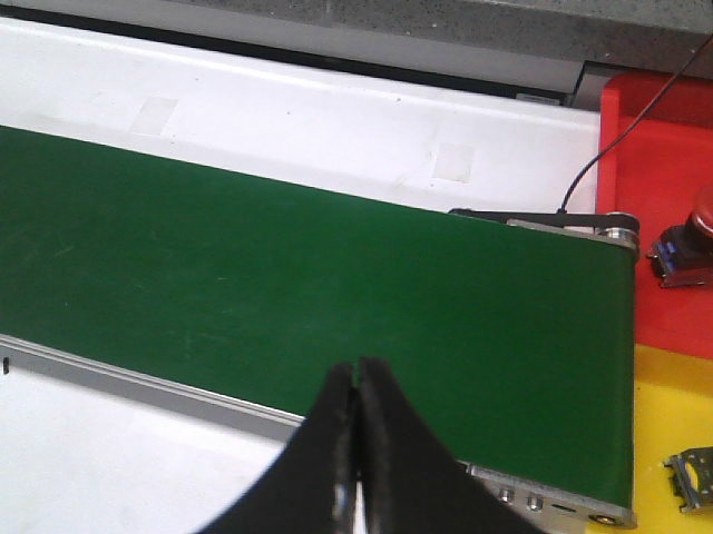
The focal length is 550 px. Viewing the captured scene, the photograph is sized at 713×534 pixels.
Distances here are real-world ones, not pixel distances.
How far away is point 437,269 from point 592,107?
272mm

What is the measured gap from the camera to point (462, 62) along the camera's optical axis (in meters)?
0.50

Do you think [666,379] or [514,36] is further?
[514,36]

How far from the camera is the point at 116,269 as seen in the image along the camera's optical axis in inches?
13.32

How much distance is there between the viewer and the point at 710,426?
1.118 ft

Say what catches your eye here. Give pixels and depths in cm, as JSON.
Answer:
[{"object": "green conveyor belt", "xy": [280, 289], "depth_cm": 32.6}, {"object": "dark-bodied red button", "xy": [682, 238], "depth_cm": 36.6}]

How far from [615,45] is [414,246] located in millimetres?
242

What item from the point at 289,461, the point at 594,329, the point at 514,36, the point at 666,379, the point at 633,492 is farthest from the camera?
the point at 514,36

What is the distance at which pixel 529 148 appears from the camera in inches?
18.44

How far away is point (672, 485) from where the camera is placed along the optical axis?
32.5 cm

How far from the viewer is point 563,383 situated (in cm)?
29.0

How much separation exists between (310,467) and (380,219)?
28.1cm

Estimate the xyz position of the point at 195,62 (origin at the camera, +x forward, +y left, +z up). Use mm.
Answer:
(546, 156, 190)

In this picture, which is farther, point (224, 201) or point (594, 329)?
point (224, 201)

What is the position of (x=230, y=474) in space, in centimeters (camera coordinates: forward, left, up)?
(33.9, 7.5, -13.5)

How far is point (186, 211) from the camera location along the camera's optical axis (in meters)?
0.36

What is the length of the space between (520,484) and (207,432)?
0.20 meters

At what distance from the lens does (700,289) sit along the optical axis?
390 mm
